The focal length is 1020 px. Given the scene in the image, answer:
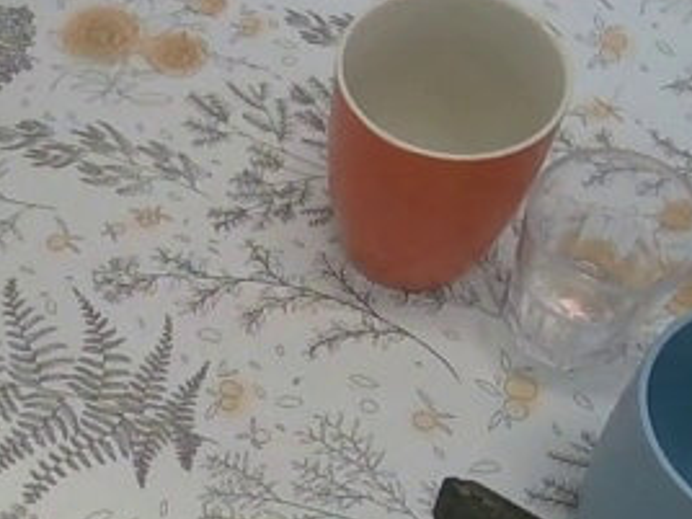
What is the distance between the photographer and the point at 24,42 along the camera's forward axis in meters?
0.507

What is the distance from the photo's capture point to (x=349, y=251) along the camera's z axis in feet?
1.437

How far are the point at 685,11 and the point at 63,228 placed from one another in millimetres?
326

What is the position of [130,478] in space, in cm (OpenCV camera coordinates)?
(-8.3, 8.5, 38.3)

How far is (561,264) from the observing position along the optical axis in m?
0.420

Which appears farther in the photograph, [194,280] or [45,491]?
[194,280]

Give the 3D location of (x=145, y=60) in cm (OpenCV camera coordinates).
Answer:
(-10.0, -9.8, 50.7)

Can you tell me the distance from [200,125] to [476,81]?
0.139 m

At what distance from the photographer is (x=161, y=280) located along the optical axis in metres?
0.435

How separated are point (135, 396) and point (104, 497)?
1.77 inches

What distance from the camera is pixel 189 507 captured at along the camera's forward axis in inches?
14.93

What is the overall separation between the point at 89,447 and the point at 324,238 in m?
0.140

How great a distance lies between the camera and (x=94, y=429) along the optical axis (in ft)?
1.290

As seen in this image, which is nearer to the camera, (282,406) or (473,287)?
(282,406)

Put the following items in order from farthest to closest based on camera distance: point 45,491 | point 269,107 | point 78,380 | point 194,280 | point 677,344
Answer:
point 269,107
point 194,280
point 78,380
point 45,491
point 677,344

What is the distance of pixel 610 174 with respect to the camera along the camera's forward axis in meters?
0.410

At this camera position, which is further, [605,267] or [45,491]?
[605,267]

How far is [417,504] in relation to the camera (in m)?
0.390

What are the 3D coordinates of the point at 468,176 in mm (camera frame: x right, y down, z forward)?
(40, -27, 362)

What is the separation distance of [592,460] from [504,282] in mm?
111

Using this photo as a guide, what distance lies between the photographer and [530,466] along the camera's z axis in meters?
0.404

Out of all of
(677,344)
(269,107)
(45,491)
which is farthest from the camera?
(269,107)

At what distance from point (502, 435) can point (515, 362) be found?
3.4 cm
